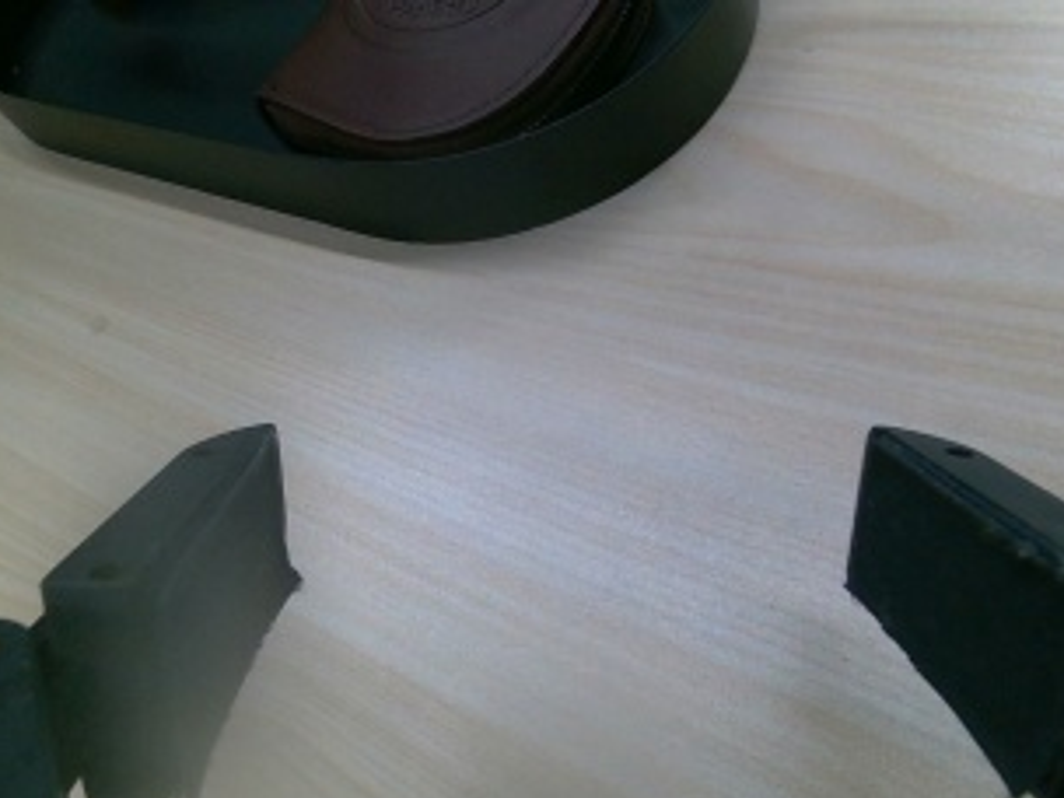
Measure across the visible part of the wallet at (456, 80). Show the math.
Actual span ~ 8.8 cm
Edges: (267, 80), (596, 80)
Span in pixels = 596 - 267 = 329 px
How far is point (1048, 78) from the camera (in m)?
0.171
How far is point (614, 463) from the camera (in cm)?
16.0
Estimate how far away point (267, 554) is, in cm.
9.3
